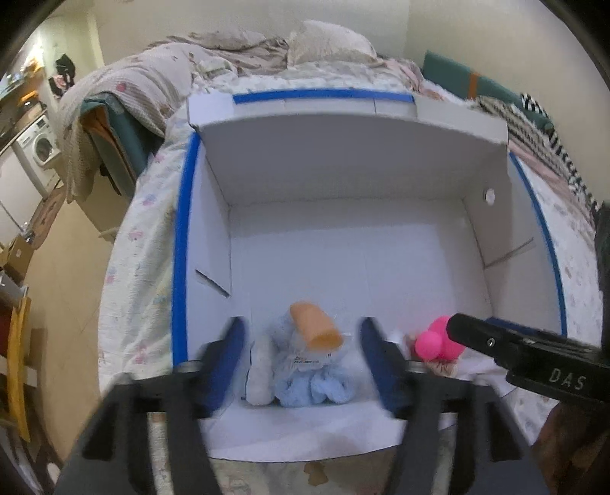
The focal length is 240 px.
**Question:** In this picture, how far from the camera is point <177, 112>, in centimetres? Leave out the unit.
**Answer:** 39.1

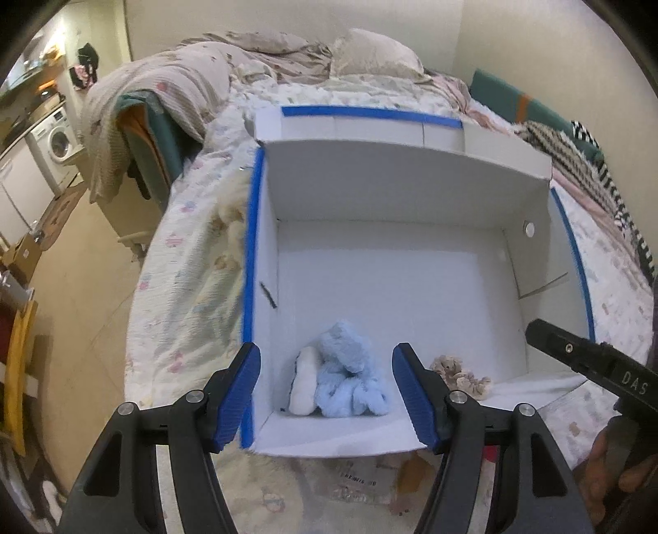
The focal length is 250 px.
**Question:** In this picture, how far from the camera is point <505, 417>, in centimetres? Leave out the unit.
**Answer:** 6.1

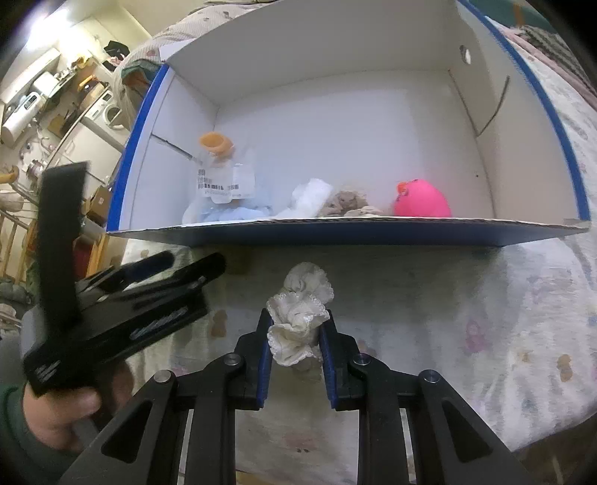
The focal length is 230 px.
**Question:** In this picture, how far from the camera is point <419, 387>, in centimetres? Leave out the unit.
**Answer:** 6.2

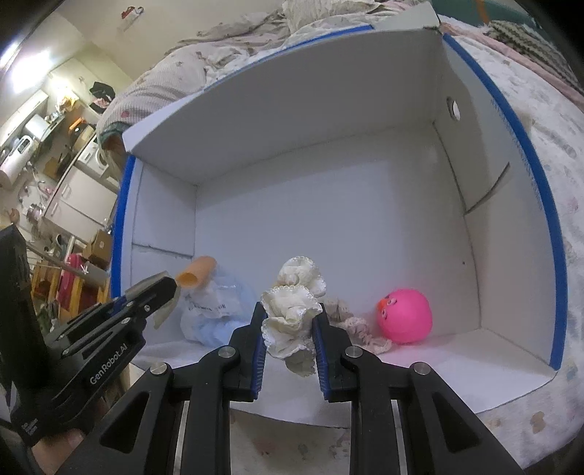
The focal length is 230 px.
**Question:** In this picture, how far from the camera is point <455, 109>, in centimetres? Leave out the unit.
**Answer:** 12.3

